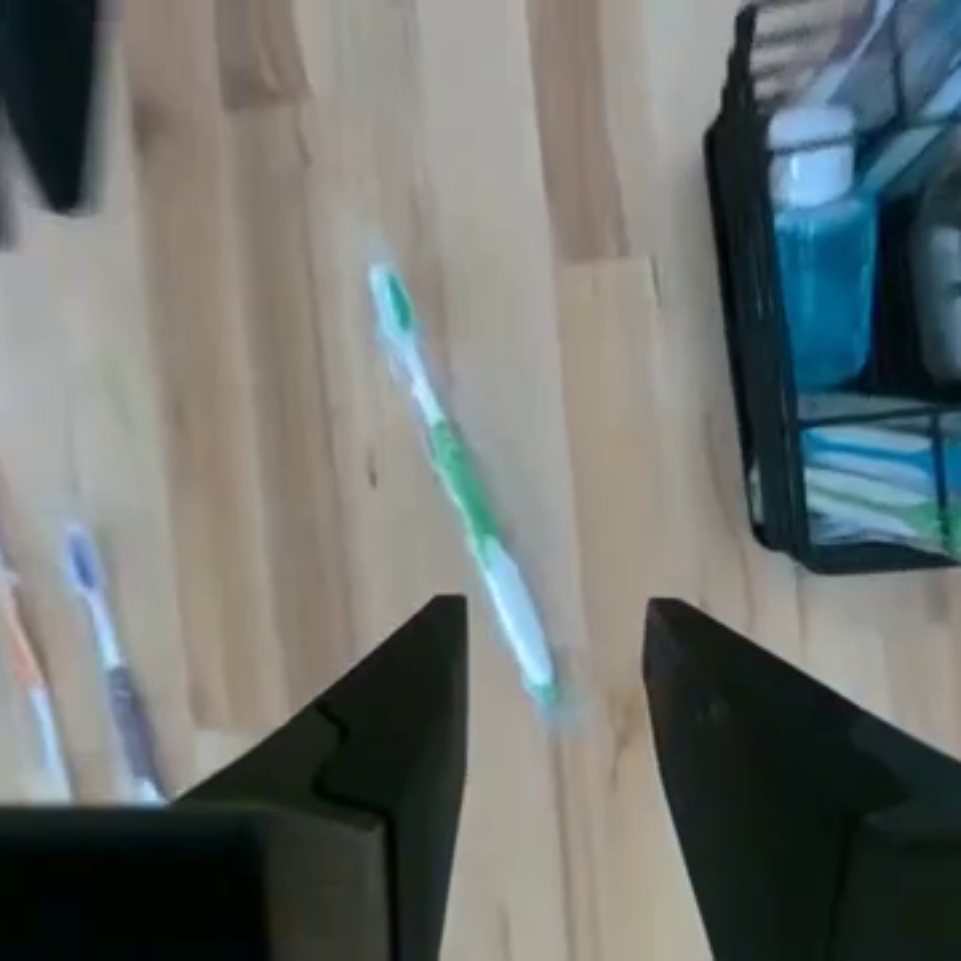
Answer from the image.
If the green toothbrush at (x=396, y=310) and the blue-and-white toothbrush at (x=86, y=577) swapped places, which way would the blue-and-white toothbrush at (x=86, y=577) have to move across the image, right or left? Right.
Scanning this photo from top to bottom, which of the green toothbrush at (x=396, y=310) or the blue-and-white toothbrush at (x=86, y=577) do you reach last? The blue-and-white toothbrush.
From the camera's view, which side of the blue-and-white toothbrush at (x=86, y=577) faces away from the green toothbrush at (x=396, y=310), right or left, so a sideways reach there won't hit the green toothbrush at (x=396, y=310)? Left.
